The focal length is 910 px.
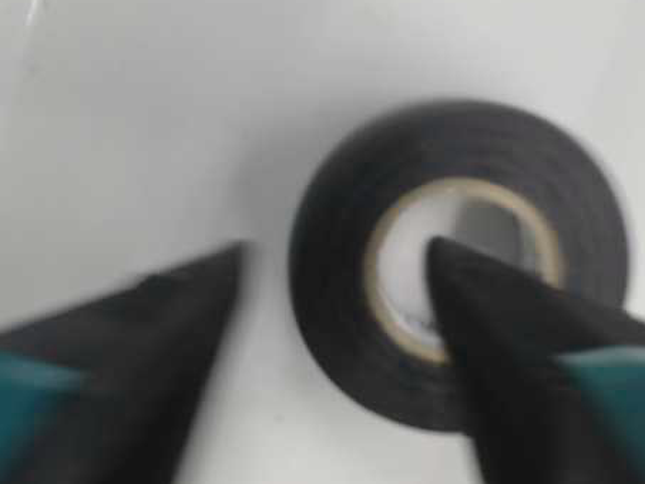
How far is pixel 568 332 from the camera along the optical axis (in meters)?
0.11

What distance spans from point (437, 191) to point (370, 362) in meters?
0.04

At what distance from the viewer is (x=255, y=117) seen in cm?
18.9

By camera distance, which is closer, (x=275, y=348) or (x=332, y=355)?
(x=332, y=355)

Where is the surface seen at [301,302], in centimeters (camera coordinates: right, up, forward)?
(-0.4, -1.2, 17.4)

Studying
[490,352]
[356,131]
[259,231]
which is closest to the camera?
[490,352]

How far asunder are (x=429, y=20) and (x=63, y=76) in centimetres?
7.7

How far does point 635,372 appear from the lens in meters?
0.10

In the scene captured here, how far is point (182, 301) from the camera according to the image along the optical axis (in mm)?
138

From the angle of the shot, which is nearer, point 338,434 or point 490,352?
point 490,352

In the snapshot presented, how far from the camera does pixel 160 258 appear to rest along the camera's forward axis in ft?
0.64

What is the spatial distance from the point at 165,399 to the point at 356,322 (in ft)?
0.16

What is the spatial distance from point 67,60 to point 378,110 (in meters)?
0.07

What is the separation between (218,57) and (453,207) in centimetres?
5.7

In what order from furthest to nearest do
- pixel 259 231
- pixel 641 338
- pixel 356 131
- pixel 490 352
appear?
pixel 259 231
pixel 356 131
pixel 490 352
pixel 641 338

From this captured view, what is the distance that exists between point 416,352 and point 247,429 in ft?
0.16

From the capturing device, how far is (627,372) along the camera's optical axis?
9.8 cm

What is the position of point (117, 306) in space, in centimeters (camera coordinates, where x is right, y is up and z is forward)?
(-2.7, -0.9, 12.1)

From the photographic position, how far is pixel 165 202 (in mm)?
192

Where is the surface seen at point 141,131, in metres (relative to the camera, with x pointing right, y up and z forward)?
(-0.038, 0.023, 0.190)

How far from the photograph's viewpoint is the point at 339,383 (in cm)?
17.6

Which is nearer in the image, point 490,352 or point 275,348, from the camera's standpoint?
point 490,352

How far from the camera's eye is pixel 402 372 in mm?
175
